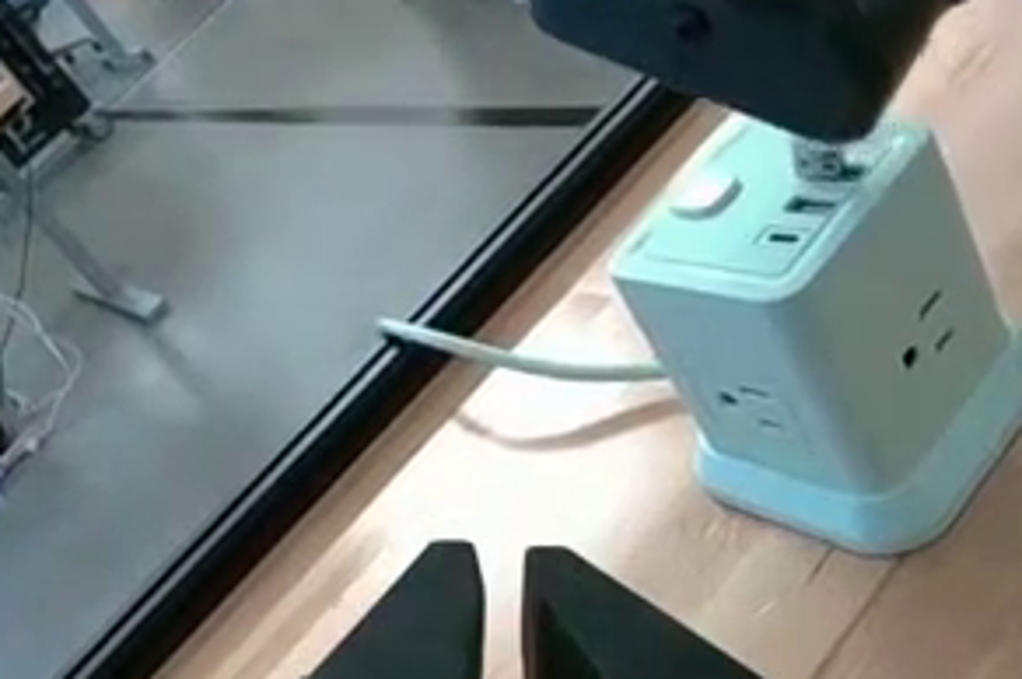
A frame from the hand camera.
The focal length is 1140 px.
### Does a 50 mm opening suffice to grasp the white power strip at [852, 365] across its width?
No

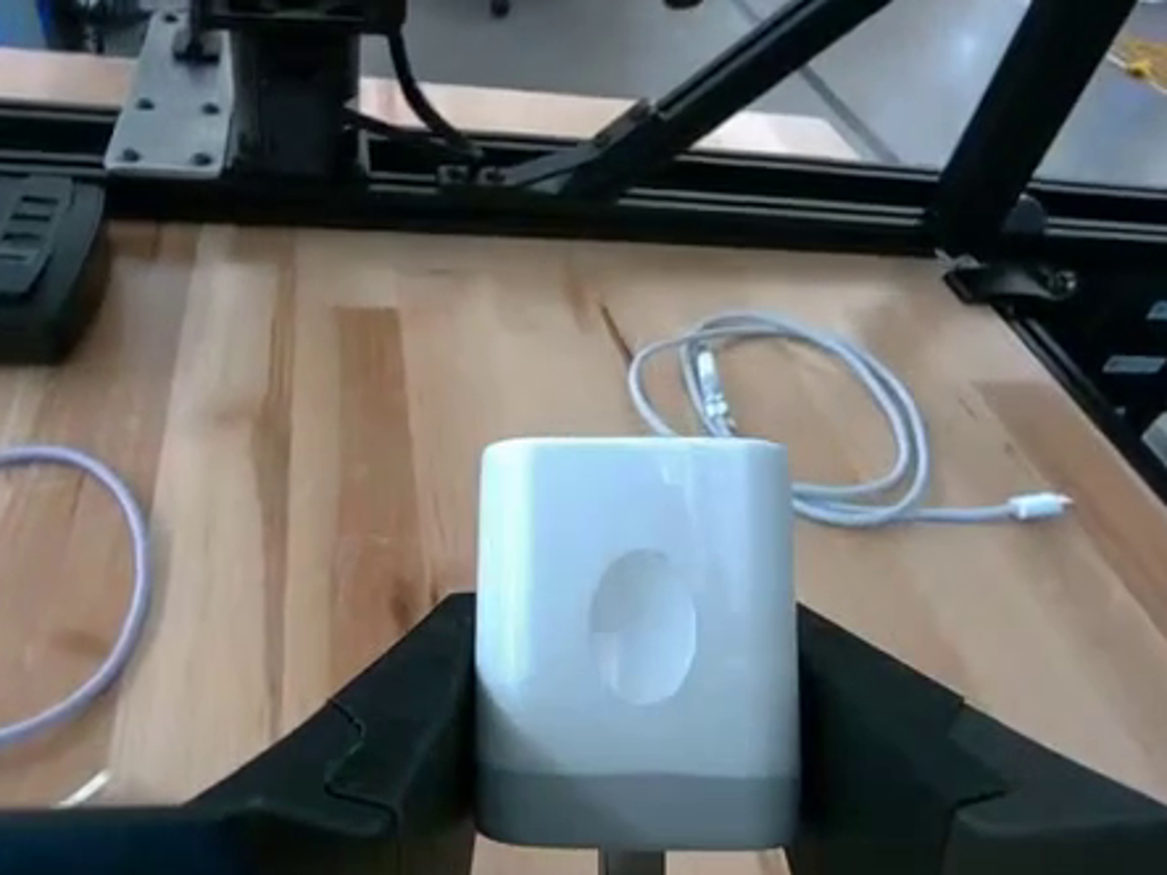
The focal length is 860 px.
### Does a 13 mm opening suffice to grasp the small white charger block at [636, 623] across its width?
No

